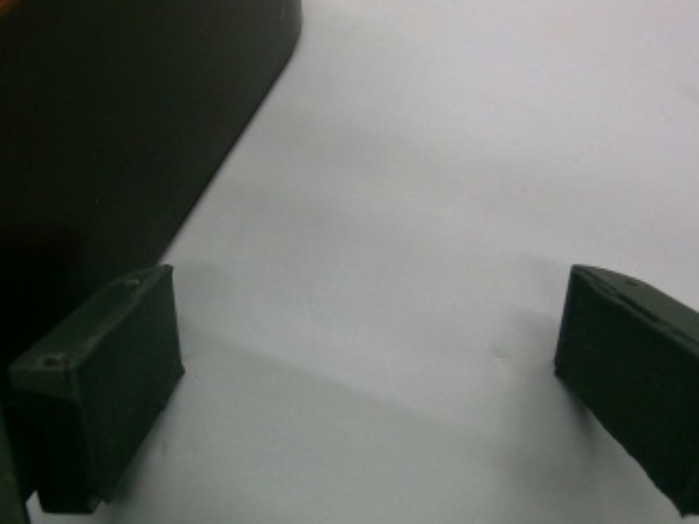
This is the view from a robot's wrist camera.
[request] Estimate the distance between the camera and the spot at pixel (549, 136). Answer in a sentence.
[reply] The spot at pixel (549, 136) is at a depth of 18.0cm.
[request] The spot at pixel (127, 132) vs the spot at pixel (632, 402): how much deeper into the scene is the first? Answer in a sentence.
[reply] The extra depth of the spot at pixel (127, 132) over the spot at pixel (632, 402) is 4.0cm.
[request] Could you estimate how far the spot at pixel (66, 420) is from the camera? Answer in a sentence.
[reply] The spot at pixel (66, 420) is at a depth of 6.4cm.
[request] So how far away from us is the spot at pixel (280, 125) in this picture? Answer in a sentence.
[reply] The z-distance from the camera to the spot at pixel (280, 125) is 18.4cm.
[request] Are the camera and the spot at pixel (392, 145) separated by more than 7cm?
[reply] yes
